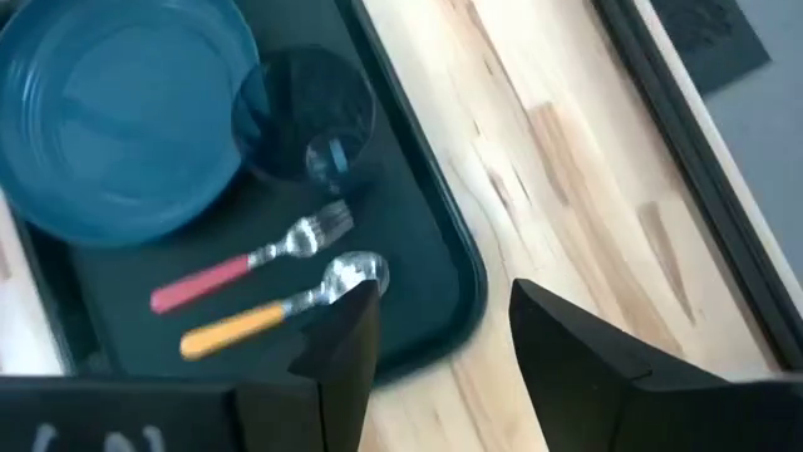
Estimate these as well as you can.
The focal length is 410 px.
If the tray at column 95, row 283 swapped spots with whatever lies at the centre of the frame, would the centre item head left or right?
left
Bucketing x into two bins where bin 0 is the left half, which does the part of the tray at column 95, row 283 fall in, column 1 or column 0?
column 0
